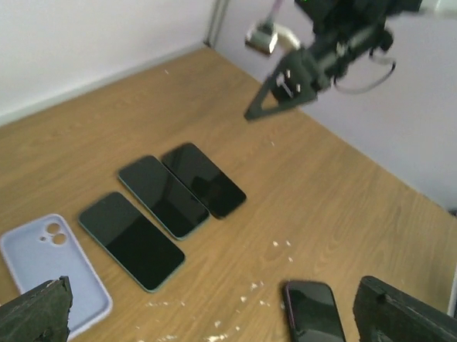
After going 10 centimeters forward, am I still short of the phone case seen at <42, 251>? Return a boolean.

true

The dark phone seen at <217, 192>, left or right of the fingertips, and how much? Use a full sentence.

Relative to the jaws, the side-to-side position of the dark phone seen at <217, 192> is 1.4 centimeters right.

sideways offset the phone case seen at <42, 251> vs gripper
Use a full sentence.

The side offset from the fingertips to the phone case seen at <42, 251> works out to 20.3 centimeters left.

How far must you still advance to be level with the dark phone seen at <217, 192>? Use a full sentence.

The along-axis distance from the fingertips to the dark phone seen at <217, 192> works out to 36.6 centimeters.

